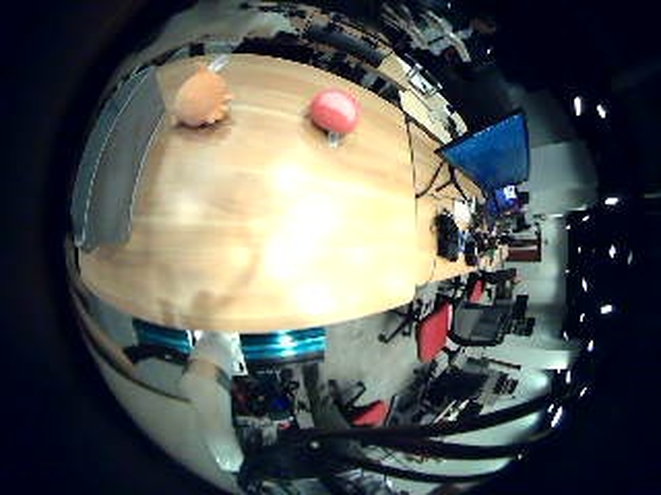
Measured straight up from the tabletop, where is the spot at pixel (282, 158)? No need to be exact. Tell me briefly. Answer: Its height is 0 cm.
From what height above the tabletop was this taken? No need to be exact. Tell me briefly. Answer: The camera is at 31 cm.
